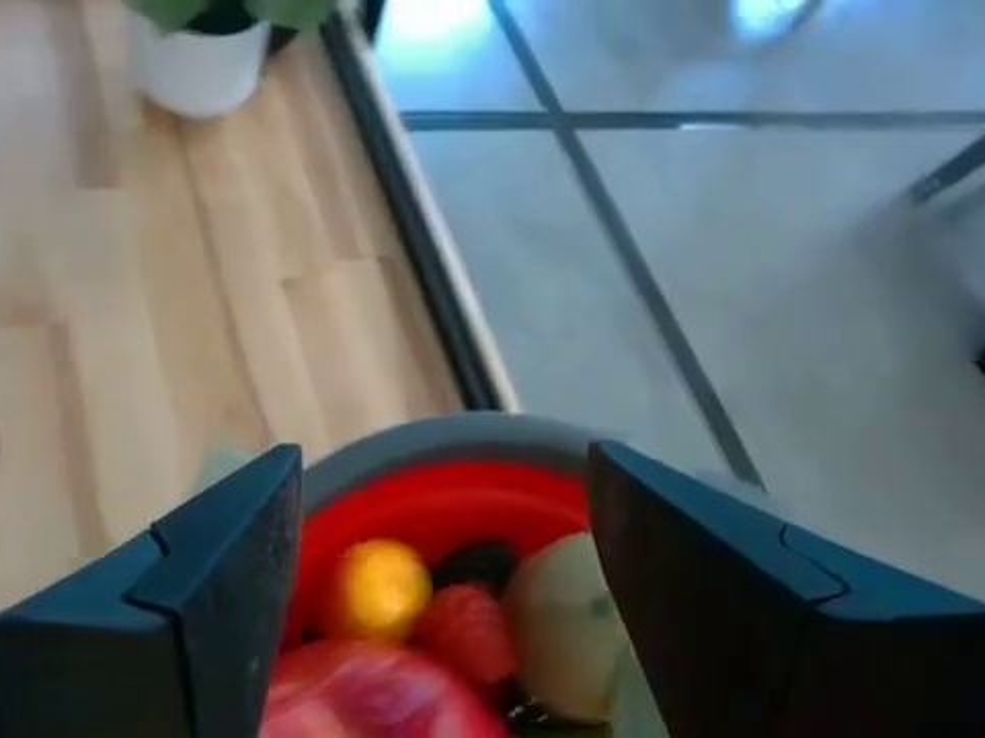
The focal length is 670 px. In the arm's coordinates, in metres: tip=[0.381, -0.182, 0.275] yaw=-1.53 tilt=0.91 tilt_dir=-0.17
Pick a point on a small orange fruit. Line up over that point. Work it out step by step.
Small orange fruit: pixel (380, 593)
Going straight down, the gripper lands at: (359, 581)
Gap right in the picture ≈ 0.005 m
Gap up in the picture ≈ -0.002 m
Picture right, in the arm's axes = (cos(yaw), sin(yaw)) = (cos(-1.53), sin(-1.53)) = (0.041, -0.999)
Picture up, in the arm's axes = (-sin(yaw), cos(yaw)) = (0.999, 0.041)
Move = gap right × picture right + gap up × picture up = 0.005 × (0.041, -0.999) + (-0.002) × (0.999, 0.041) = (-0.002, -0.005) m
Goal = tip + move = (0.381, -0.182) + (-0.002, -0.005) = (0.379, -0.187) m
Distance to move = √((-0.002)² + (-0.005)²) = 0.005 m
Lined up before moving (within 0.02 m)? 0.005 < 0.02, so yes
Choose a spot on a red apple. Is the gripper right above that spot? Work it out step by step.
Red apple: pixel (356, 687)
Going straight down, the gripper lands at: (359, 581)
Gap right in the picture ≈ -0.004 m
Gap up in the picture ≈ -0.027 m
Picture right, in the arm's axes = (cos(yaw), sin(yaw)) = (cos(-1.53), sin(-1.53)) = (0.041, -0.999)
Picture up, in the arm's axes = (-sin(yaw), cos(yaw)) = (0.999, 0.041)
Move = gap right × picture right + gap up × picture up = -0.004 × (0.041, -0.999) + (-0.027) × (0.999, 0.041) = (-0.027, 0.003) m
Goal = tip + move = (0.381, -0.182) + (-0.027, 0.003) = (0.354, -0.179) m
Distance to move = √((-0.027)² + 0.003²) = 0.027 m
Lined up (within 0.02 m)? 0.027 ≥ 0.02, so no
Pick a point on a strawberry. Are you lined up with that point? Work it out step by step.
Strawberry: pixel (462, 634)
Going straight down, the gripper lands at: (359, 581)
Gap right in the picture ≈ 0.029 m
Gap up in the picture ≈ -0.011 m
Picture right, in the arm's axes = (cos(yaw), sin(yaw)) = (cos(-1.53), sin(-1.53)) = (0.041, -0.999)
Picture up, in the arm's axes = (-sin(yaw), cos(yaw)) = (0.999, 0.041)
Move = gap right × picture right + gap up × picture up = 0.029 × (0.041, -0.999) + (-0.011) × (0.999, 0.041) = (-0.010, -0.029) m
Goal = tip + move = (0.381, -0.182) + (-0.010, -0.029) = (0.371, -0.211) m
Distance to move = √((-0.010)² + (-0.029)²) = 0.031 m
Lined up (within 0.02 m)? 0.031 ≥ 0.02, so no
